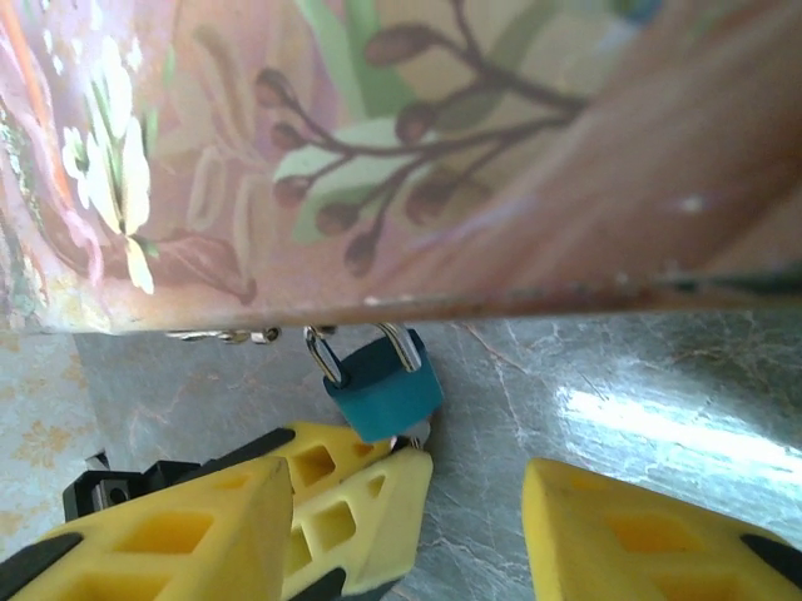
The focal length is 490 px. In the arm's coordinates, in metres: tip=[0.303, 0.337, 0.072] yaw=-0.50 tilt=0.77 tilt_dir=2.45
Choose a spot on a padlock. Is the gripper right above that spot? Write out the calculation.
Padlock: pixel (382, 392)
Spot straight below the gripper: (544, 383)
Offset right in the image ≈ -0.023 m
Offset up in the image ≈ 0.005 m
Image right, in the arm's axes = (cos(yaw), sin(yaw)) = (cos(-0.50), sin(-0.50)) = (0.878, -0.479)
Image up, in the arm's axes = (-sin(yaw), cos(yaw)) = (0.479, 0.878)
Move = offset right · image right + offset up · image up = -0.023 · (0.878, -0.479) + 0.005 · (0.479, 0.878) = (-0.018, 0.015) m
New position = tip + move = (0.303, 0.337) + (-0.018, 0.015) = (0.285, 0.352) m
Length of the move = √((-0.018)² + 0.015²) = 0.023 m
Lined up (within 0.02 m)? 0.023 ≥ 0.02, so no
